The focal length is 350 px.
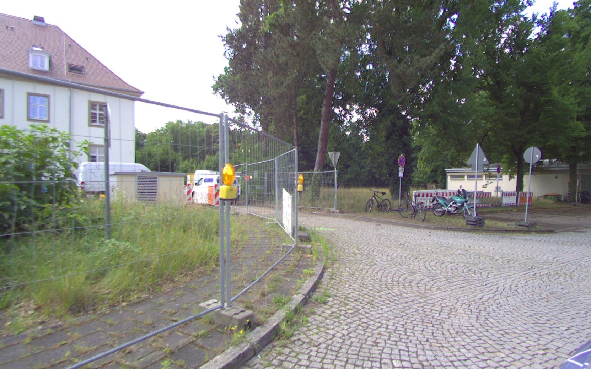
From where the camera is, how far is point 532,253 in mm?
8006

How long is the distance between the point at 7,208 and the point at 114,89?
4.37m

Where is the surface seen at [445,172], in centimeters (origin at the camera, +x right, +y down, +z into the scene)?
(2255, -170, 5298)

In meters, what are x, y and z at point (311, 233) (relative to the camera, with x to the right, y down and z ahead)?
(0.40, 1.17, 8.68)

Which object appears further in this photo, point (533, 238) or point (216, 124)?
point (216, 124)

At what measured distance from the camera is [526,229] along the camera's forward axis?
12787 mm

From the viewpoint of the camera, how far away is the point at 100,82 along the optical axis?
7.85 ft

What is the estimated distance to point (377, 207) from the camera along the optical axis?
18241 mm

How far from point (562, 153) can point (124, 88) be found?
42.4 meters

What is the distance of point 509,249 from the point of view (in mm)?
8348

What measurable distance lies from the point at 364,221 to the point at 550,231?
672 cm

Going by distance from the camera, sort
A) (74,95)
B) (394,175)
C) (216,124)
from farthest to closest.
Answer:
(216,124) → (74,95) → (394,175)

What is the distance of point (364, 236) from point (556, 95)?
20484mm

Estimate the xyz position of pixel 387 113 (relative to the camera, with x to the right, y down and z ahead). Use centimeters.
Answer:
(546, -405, 2093)

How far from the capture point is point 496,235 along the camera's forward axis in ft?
35.8

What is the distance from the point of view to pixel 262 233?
866 centimetres

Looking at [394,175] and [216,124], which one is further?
[216,124]

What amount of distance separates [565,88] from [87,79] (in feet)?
94.9

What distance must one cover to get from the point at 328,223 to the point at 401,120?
10.6 m

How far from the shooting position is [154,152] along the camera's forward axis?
75.5m

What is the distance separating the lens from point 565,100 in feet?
72.0

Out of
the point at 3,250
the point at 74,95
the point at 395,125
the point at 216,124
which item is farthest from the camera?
the point at 216,124

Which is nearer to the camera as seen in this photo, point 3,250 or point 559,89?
point 3,250
